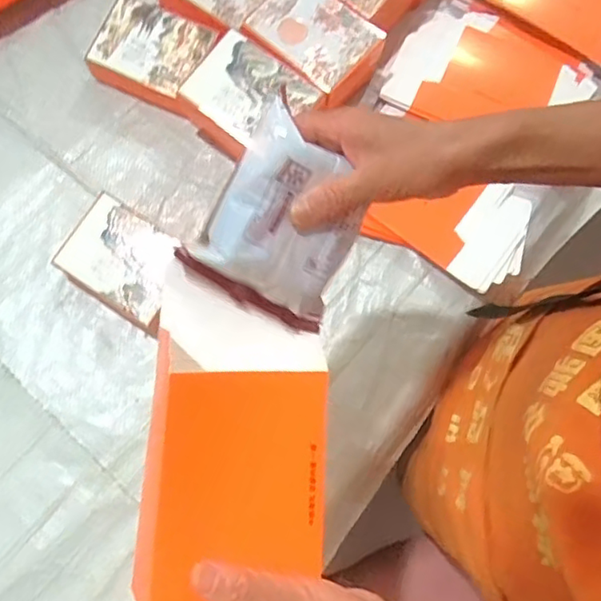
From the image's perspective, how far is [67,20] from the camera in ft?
2.440

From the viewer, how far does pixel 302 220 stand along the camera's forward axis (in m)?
0.343

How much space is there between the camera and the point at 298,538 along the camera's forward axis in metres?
0.342

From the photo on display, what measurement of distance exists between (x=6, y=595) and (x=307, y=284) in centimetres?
49.8

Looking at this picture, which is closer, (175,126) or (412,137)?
(412,137)

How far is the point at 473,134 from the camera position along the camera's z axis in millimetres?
339

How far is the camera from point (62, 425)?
64.9 centimetres

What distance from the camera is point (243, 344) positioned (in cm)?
37.1

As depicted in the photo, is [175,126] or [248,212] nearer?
[248,212]

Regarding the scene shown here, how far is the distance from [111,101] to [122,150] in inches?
2.75

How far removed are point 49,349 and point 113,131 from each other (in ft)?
0.894

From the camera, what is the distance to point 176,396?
0.304 metres

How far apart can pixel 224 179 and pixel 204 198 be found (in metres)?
0.034

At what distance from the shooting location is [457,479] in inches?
22.79

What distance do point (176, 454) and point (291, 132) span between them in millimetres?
184

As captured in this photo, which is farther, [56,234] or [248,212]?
[56,234]

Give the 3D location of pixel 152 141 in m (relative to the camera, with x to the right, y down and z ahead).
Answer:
(-0.182, -0.195, 0.716)

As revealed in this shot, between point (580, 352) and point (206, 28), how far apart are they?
21.55 inches

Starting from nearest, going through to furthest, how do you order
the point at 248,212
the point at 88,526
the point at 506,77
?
1. the point at 248,212
2. the point at 88,526
3. the point at 506,77

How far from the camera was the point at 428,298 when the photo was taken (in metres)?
0.689

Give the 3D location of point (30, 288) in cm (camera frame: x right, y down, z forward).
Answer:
(-31.1, -1.5, 68.0)

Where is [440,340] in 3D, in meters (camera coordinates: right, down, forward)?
(0.160, 0.044, 0.684)

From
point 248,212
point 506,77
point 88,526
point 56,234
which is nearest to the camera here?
point 248,212
